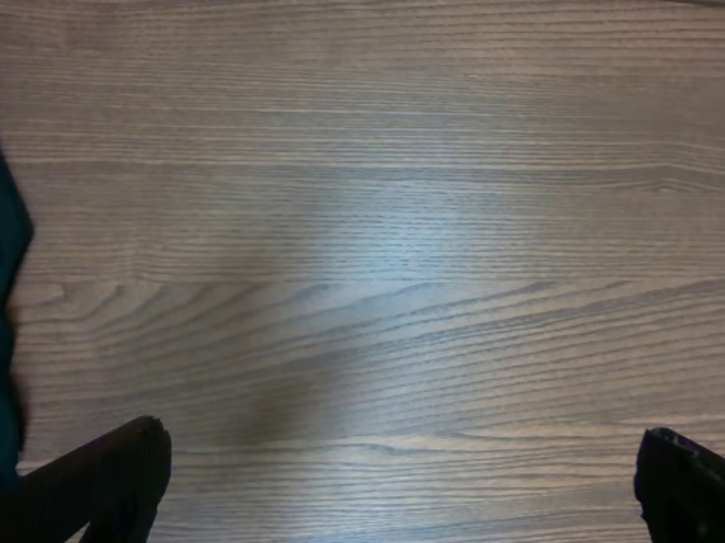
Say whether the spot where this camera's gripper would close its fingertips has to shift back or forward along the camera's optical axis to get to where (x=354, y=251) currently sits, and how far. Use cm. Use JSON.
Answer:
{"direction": "forward", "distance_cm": 29.4}

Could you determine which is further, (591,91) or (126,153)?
(591,91)

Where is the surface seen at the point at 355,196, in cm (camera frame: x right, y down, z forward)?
(-0.4, -5.9, 39.1)

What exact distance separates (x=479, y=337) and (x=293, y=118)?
229 millimetres

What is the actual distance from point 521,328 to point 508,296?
0.095 feet

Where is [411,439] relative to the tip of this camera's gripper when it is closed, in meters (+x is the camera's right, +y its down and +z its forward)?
(0.032, 0.099, 0.291)

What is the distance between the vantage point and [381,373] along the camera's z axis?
38.6 cm

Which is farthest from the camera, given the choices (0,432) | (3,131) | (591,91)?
(591,91)

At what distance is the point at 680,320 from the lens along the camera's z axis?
0.409m

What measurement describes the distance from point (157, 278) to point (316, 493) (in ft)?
0.662

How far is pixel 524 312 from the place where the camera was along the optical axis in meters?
0.398

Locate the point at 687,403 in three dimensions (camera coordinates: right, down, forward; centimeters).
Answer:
(28.8, 11.7, 40.6)

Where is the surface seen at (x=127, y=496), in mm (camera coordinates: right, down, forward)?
(-39, 38, 86)

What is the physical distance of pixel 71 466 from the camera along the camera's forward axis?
7.5 cm

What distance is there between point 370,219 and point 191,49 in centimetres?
18.9

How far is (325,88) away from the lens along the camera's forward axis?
0.394 metres

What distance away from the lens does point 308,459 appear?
37.9cm

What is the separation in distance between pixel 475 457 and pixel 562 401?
88mm

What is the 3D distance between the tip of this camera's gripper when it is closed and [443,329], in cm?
30.3

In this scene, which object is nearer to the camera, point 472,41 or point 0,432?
point 0,432

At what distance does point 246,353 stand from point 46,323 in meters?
0.141

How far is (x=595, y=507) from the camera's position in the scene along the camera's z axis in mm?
395

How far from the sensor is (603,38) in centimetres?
41.5

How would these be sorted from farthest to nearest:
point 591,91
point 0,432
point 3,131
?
1. point 591,91
2. point 3,131
3. point 0,432

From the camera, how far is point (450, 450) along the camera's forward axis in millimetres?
388

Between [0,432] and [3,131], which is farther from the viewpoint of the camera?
[3,131]

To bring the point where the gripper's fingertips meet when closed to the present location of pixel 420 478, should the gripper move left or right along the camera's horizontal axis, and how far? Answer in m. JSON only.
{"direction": "right", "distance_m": 0.039}
